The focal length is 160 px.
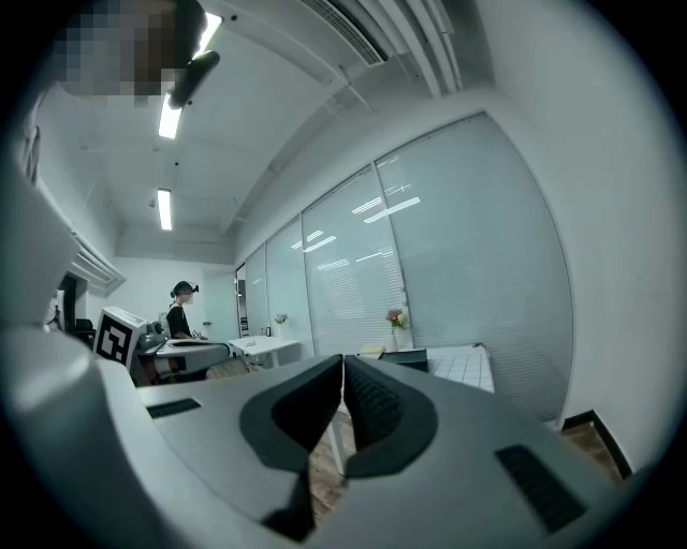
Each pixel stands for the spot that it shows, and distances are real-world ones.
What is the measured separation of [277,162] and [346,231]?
2.21 metres

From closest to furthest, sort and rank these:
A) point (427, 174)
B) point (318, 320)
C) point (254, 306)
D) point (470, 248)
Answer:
point (470, 248), point (427, 174), point (318, 320), point (254, 306)

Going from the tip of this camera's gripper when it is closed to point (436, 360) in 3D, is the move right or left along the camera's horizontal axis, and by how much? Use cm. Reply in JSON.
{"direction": "right", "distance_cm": 51.1}

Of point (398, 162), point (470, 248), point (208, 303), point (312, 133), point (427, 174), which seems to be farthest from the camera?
point (208, 303)

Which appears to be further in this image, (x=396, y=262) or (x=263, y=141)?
(x=263, y=141)

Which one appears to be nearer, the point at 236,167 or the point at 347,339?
the point at 347,339

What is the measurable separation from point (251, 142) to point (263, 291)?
2454 millimetres

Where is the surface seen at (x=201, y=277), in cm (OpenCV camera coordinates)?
(-374.9, 4.6, 338.8)

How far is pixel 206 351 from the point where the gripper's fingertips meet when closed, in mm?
208

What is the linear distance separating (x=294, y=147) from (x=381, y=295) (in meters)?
2.74

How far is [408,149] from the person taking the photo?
3.782 feet

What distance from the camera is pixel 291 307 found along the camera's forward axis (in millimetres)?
2086

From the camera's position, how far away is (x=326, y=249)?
1.72 metres

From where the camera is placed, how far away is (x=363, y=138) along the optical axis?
146.7 cm

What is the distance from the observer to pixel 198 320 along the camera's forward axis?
10.131 feet

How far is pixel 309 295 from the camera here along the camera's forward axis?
6.081 ft

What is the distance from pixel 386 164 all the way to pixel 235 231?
16.050 ft

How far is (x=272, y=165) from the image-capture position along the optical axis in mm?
2486

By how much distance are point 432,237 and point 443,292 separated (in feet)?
1.27

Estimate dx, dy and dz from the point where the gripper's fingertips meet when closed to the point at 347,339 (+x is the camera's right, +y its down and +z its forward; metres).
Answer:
(0.025, 0.554, 1.362)

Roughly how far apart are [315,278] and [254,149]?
2254 millimetres

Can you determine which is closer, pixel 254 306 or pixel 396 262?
pixel 396 262

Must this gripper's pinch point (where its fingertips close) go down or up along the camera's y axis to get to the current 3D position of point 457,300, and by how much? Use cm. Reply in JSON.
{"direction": "down", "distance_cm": 11.0}

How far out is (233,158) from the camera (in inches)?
77.44

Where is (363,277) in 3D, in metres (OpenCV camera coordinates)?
(0.156, 0.016, 1.396)

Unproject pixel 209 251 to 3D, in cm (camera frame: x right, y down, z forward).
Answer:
(-374.7, -66.5, 368.1)

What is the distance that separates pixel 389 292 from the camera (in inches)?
48.46
